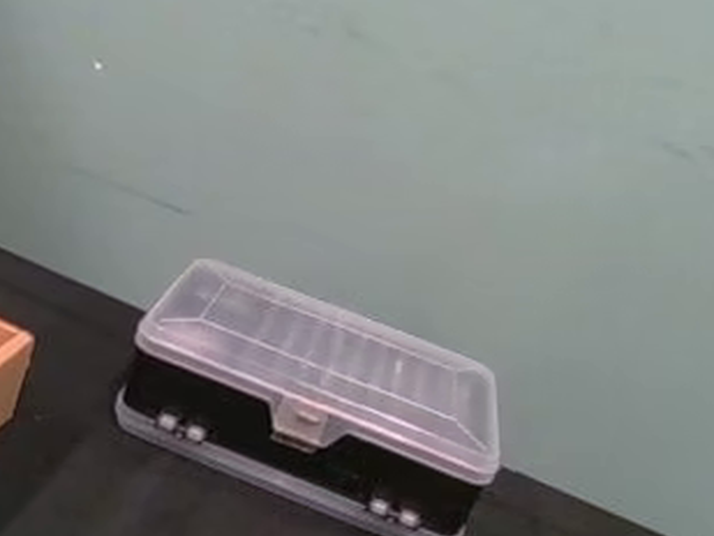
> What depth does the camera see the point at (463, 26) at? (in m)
0.663 m.
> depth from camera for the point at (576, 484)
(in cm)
76.3 cm.
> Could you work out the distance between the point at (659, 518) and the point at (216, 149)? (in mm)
460 mm.
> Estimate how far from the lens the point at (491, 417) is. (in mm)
403 mm.
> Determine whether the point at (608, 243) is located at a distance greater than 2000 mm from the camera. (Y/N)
N.
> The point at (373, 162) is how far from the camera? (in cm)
70.6 cm.
